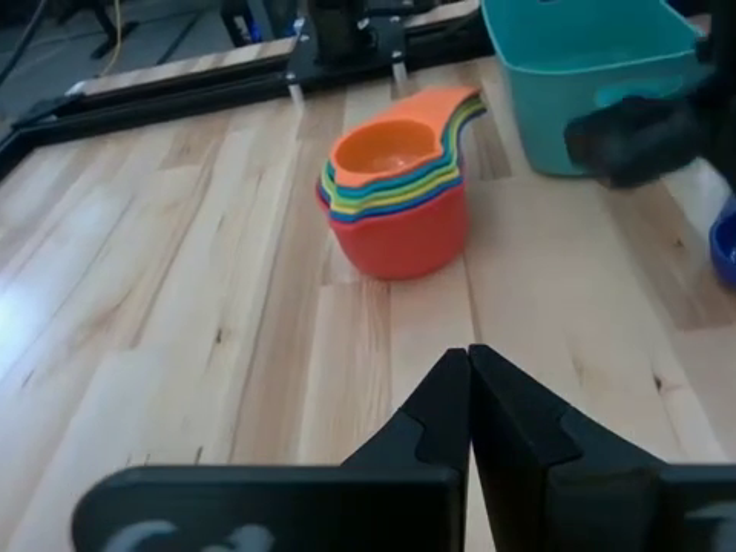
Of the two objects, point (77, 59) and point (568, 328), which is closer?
point (568, 328)

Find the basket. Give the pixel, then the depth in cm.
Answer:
(583, 77), 25.8 cm

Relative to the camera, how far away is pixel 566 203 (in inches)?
11.85

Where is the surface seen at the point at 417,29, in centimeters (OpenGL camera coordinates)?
(5.4, 26.2, -52.7)

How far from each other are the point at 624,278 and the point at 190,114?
468 mm

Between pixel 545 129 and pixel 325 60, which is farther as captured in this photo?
pixel 325 60

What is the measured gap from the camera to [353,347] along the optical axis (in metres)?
0.263

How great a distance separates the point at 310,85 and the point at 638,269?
1.214ft

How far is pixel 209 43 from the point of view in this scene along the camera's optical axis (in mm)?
3299

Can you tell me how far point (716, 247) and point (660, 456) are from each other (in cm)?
10.8

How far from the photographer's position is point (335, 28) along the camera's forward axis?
0.488 metres

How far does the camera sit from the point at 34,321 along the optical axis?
1.147 ft

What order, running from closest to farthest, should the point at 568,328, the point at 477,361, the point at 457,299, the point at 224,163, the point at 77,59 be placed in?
the point at 477,361
the point at 568,328
the point at 457,299
the point at 224,163
the point at 77,59

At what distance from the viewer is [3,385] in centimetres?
31.1

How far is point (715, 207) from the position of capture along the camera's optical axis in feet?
0.872

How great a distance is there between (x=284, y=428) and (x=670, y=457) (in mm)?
167

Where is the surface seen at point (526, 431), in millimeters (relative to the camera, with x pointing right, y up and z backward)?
(22, -21, -65)

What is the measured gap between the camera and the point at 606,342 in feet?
0.734
